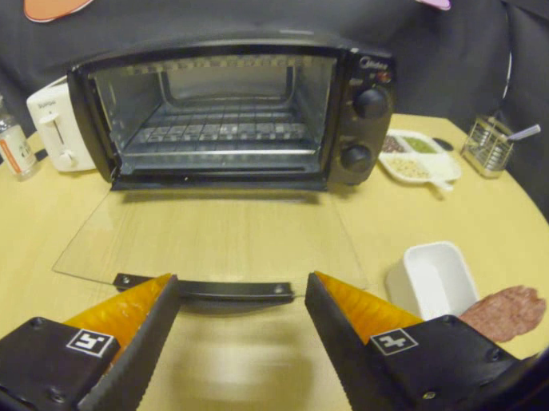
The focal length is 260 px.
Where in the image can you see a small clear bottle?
(11, 137)

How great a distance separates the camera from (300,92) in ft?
1.246

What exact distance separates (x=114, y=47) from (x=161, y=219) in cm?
49.7

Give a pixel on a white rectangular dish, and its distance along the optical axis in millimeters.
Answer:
(432, 279), 220 millimeters

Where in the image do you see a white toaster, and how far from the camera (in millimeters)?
(60, 127), 257 millimeters

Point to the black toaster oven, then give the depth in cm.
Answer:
(238, 116), 39.7 cm

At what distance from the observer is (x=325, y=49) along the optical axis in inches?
7.62

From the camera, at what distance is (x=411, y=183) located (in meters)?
0.357

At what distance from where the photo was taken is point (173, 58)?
0.186 m

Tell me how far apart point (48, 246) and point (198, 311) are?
221mm

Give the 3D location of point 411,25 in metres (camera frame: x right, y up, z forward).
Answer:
(0.390, 0.519, 0.430)

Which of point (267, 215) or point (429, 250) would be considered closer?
point (429, 250)

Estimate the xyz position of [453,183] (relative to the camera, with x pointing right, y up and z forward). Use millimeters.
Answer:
(316, 33, 366)

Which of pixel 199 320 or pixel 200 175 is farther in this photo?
pixel 200 175

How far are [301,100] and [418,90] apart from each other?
470mm

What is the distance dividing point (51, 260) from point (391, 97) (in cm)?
43.7

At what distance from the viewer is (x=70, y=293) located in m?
0.189

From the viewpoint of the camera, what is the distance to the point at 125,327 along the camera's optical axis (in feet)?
0.275

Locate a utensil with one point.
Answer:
(489, 145)

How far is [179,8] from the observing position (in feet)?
1.188

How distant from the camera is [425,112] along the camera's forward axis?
639 millimetres

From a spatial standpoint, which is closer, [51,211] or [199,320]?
[199,320]
